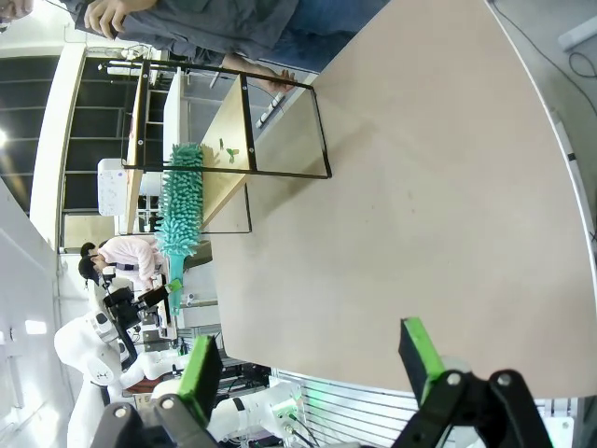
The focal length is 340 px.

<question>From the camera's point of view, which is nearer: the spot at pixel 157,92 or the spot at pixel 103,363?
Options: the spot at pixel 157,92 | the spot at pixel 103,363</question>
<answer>the spot at pixel 103,363</answer>
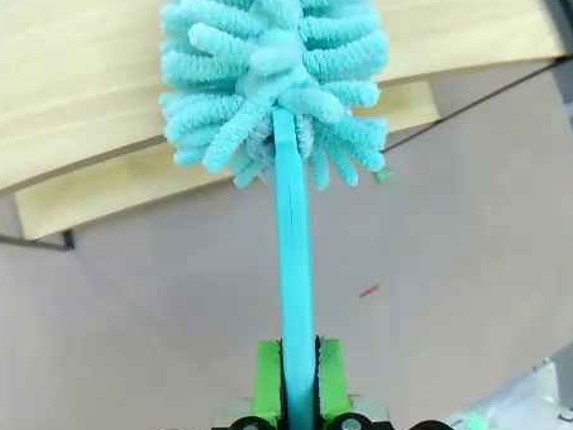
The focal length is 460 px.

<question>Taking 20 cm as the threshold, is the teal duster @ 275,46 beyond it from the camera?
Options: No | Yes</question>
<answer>No</answer>
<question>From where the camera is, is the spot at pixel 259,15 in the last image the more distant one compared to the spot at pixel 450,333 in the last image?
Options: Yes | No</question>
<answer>No</answer>
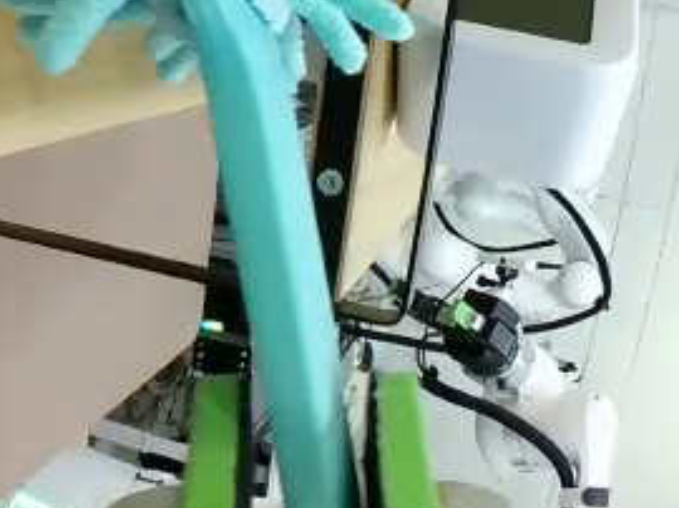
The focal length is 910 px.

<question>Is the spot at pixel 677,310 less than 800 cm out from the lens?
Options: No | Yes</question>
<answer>Yes</answer>
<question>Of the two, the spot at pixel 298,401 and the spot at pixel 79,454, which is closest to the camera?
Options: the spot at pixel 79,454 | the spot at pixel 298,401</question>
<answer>the spot at pixel 298,401</answer>
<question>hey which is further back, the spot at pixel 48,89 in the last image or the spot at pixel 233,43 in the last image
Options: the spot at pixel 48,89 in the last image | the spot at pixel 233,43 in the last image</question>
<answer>the spot at pixel 48,89 in the last image</answer>
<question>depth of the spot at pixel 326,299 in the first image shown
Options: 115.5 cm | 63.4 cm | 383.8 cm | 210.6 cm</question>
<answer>63.4 cm</answer>
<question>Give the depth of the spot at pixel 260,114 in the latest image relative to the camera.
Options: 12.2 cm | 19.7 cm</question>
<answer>12.2 cm</answer>
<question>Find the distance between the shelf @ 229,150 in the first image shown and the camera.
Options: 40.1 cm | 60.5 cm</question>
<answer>60.5 cm</answer>
